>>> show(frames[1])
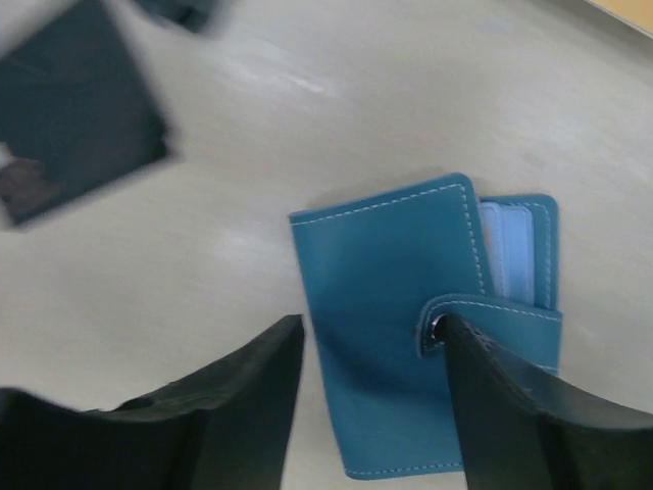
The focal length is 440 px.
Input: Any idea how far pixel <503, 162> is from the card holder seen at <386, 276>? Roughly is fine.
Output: 5 cm
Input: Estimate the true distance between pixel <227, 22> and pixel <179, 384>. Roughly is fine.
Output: 11 cm
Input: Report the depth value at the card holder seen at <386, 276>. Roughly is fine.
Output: 14 cm
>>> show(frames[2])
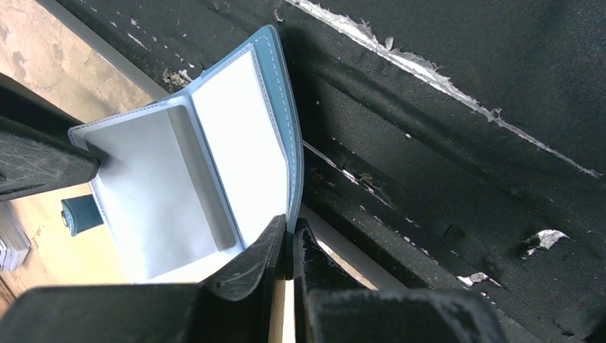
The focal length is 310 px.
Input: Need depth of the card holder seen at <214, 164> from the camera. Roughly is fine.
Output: 17 cm
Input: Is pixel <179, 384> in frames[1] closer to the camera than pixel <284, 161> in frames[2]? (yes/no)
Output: Yes
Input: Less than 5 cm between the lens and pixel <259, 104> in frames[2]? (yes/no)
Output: No
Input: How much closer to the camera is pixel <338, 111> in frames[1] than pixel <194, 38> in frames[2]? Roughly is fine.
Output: 2 cm
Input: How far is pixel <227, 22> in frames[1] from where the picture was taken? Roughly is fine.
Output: 14 cm
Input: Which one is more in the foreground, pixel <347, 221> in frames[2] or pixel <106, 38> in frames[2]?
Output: Pixel <347, 221> in frames[2]
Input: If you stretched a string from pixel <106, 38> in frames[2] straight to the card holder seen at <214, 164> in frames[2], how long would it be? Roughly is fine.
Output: 12 cm
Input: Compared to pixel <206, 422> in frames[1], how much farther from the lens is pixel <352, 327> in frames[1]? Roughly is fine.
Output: 8 cm
